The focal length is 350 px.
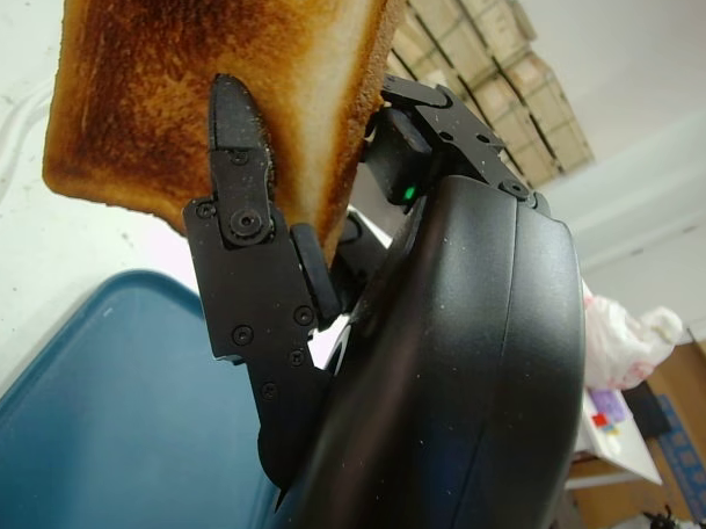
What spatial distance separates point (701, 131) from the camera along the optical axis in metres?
2.832

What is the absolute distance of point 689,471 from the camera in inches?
97.99

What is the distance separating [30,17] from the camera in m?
0.266

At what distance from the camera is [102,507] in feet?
0.588

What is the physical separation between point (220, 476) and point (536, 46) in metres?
3.227

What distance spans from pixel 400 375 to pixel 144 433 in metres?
0.220

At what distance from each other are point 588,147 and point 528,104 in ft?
2.153

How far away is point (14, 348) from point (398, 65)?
9.061 ft

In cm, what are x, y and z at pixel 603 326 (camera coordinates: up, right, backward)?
(-23.4, 94.4, -136.3)

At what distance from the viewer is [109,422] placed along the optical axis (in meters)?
0.198

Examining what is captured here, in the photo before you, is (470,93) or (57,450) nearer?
(57,450)

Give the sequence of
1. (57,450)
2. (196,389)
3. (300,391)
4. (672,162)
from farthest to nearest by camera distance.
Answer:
(672,162) → (196,389) → (57,450) → (300,391)

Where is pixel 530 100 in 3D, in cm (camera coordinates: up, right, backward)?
(118.6, 127.9, -255.3)

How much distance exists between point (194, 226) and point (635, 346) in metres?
1.650

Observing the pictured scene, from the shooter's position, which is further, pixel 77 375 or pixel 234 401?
pixel 234 401

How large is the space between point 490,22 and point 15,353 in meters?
2.857

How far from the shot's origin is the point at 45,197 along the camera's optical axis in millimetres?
220

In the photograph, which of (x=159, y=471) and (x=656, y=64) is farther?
(x=656, y=64)

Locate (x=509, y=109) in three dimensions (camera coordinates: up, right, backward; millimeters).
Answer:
(1140, 1150, -2598)

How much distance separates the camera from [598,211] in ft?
10.934

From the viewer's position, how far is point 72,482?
0.575ft

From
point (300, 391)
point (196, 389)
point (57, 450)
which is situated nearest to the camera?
point (300, 391)

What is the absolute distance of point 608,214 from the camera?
334.2 cm
